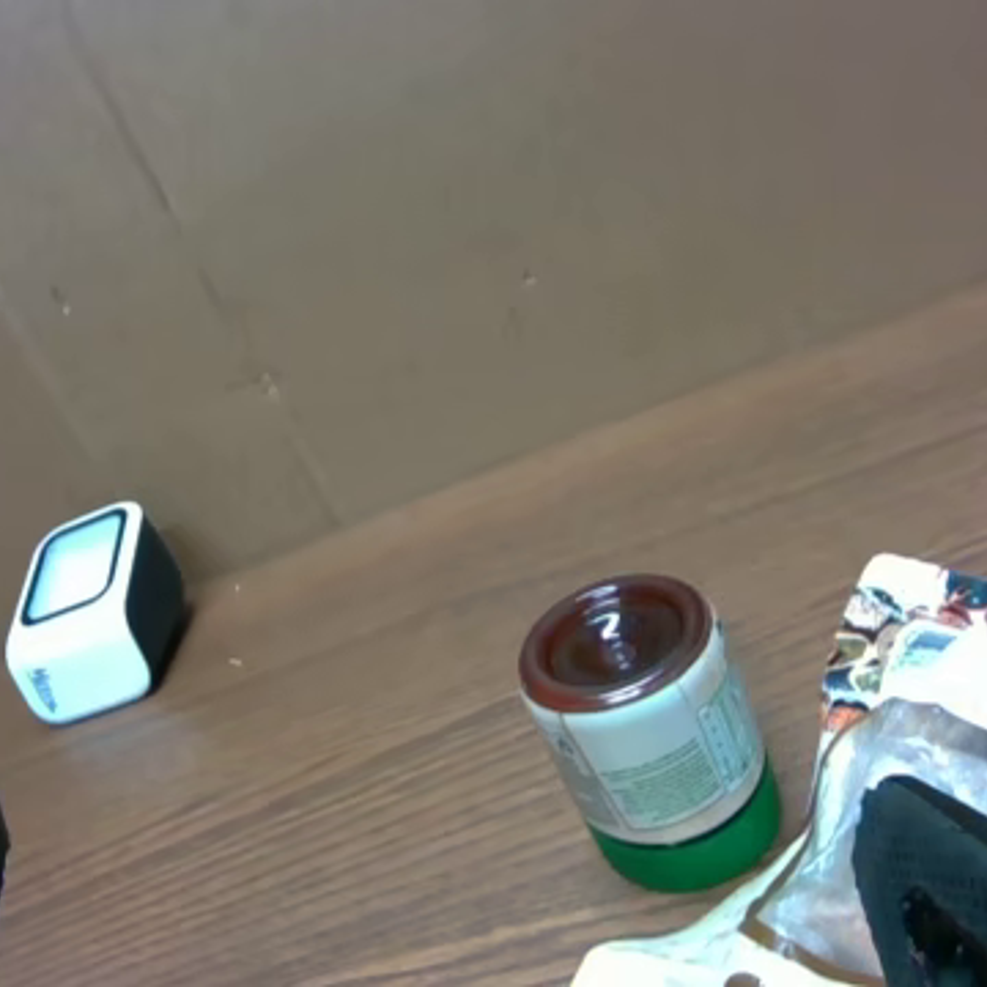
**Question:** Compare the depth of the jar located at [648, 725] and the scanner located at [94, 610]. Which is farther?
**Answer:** the scanner

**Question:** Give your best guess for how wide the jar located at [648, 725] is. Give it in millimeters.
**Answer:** 60 mm

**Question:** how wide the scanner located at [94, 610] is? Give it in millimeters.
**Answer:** 117 mm

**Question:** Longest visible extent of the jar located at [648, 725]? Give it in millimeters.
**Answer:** 100 mm

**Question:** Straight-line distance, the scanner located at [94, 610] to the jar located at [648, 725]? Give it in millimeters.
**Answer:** 395 mm

